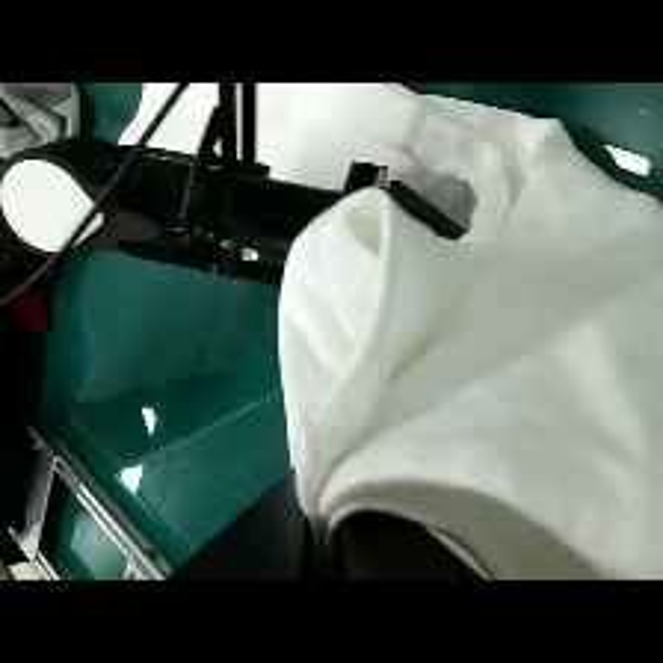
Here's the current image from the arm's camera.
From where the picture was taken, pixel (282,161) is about 50.8 cm away.
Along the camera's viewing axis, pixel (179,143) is 57.2 cm out.
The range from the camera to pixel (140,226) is 35.5 cm.
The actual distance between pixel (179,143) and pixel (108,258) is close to 16.3 cm.
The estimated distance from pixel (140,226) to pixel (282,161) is 18.8 cm.
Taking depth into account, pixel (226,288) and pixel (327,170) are 14.0 cm apart.
